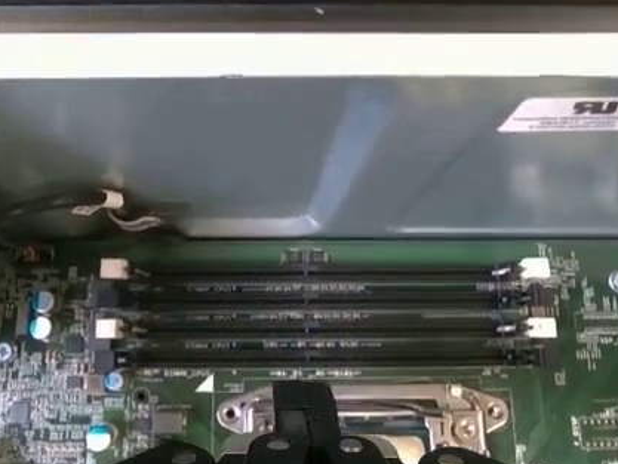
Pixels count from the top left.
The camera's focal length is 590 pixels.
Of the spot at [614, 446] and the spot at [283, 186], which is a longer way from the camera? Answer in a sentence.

When the spot at [614, 446] and the spot at [283, 186] are compared by camera distance, the farther is the spot at [614, 446].

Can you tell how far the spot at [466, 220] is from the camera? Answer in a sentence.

From the viewpoint of this photo, the spot at [466, 220] is 20.3cm away.

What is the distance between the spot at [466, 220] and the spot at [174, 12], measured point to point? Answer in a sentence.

Taking depth into account, the spot at [466, 220] and the spot at [174, 12] are 15.0cm apart.

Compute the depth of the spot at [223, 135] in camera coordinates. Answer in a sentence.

The camera sees the spot at [223, 135] at a depth of 13.2cm.

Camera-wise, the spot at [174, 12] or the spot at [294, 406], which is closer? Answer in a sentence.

The nearer to the camera, of the spot at [174, 12] and the spot at [294, 406], is the spot at [174, 12].

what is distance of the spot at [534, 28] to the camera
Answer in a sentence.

The spot at [534, 28] appears at a camera distance of 7.6cm.

